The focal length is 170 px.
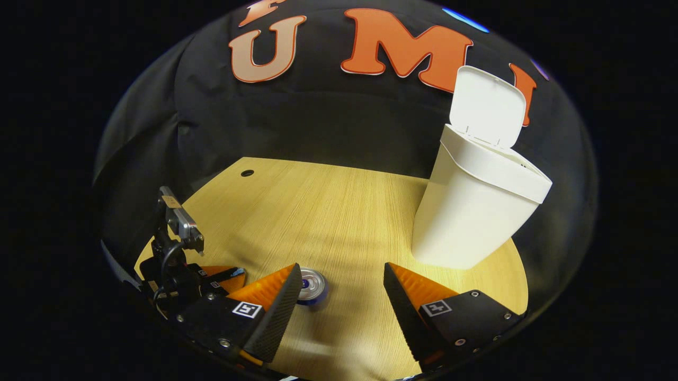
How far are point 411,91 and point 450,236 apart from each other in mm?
419

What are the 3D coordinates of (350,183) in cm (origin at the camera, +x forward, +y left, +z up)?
(55.5, -3.5, 4.4)

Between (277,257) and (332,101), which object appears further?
(332,101)

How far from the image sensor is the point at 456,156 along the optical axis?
0.20 m

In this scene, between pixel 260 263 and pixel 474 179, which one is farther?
pixel 260 263

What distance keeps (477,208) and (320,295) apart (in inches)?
10.39

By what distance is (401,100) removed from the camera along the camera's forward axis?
385 millimetres

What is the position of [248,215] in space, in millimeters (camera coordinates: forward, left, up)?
(405, 245, -61)

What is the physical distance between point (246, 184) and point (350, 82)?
0.49m

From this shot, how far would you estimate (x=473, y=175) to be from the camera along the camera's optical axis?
0.553ft

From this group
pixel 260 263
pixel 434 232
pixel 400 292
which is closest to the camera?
pixel 400 292

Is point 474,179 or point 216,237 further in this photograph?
point 216,237

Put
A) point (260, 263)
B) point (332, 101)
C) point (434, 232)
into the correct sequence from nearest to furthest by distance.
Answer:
point (434, 232) → point (260, 263) → point (332, 101)

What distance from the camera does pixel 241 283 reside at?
0.775 ft

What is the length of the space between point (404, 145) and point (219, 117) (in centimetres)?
74.5

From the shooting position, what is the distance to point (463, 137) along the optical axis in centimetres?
17.8

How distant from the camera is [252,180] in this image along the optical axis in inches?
21.35

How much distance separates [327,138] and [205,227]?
500 millimetres

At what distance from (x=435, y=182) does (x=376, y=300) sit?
277 millimetres

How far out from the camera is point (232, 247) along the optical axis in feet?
1.04

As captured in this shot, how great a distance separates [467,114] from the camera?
248 millimetres

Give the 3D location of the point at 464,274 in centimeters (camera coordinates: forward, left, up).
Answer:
(27.0, -28.5, -20.5)

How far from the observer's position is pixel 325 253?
33.2cm
